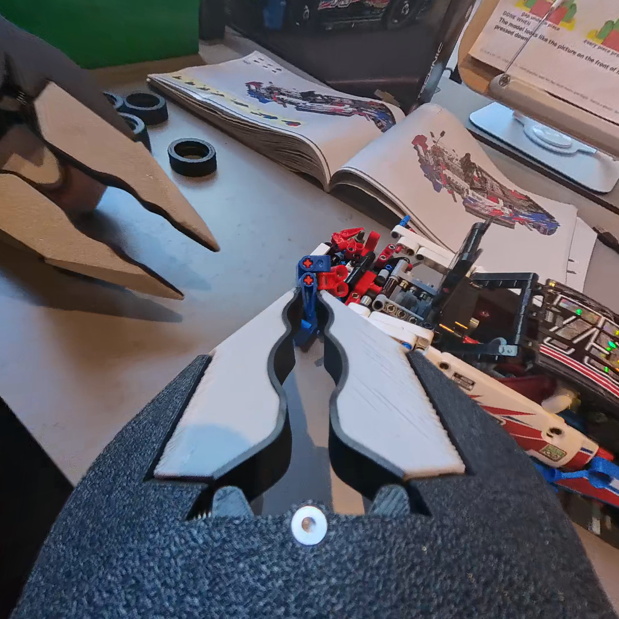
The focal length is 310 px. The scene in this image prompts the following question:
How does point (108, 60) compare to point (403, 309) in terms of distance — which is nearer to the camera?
point (403, 309)

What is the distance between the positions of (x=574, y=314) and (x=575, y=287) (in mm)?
170

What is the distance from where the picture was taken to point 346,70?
0.450 meters

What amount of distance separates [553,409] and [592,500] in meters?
0.065

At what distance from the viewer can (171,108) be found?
0.365 m

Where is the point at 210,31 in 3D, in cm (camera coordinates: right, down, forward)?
(-14.6, -40.9, 48.9)

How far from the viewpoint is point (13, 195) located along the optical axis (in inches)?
5.91

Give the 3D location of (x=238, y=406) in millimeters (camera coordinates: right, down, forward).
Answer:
(-18, 25, 77)

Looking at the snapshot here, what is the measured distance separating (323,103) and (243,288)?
0.963ft

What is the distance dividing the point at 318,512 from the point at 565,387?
0.547 feet

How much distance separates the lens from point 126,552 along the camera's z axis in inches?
1.95

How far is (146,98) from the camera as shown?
349mm

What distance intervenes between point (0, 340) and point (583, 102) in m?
0.588

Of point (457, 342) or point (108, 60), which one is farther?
point (108, 60)

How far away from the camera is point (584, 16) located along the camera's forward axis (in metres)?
0.361

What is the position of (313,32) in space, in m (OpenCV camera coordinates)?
(0.006, -0.377, 0.452)

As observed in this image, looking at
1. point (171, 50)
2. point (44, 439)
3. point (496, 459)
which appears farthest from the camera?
point (171, 50)

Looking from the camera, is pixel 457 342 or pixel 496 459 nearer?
pixel 496 459

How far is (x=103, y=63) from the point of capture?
0.390 meters

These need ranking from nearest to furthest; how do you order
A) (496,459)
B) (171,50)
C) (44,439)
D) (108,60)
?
1. (496,459)
2. (44,439)
3. (108,60)
4. (171,50)

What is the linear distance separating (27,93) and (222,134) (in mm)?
225

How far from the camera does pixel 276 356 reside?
9.6cm

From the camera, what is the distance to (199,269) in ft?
0.784
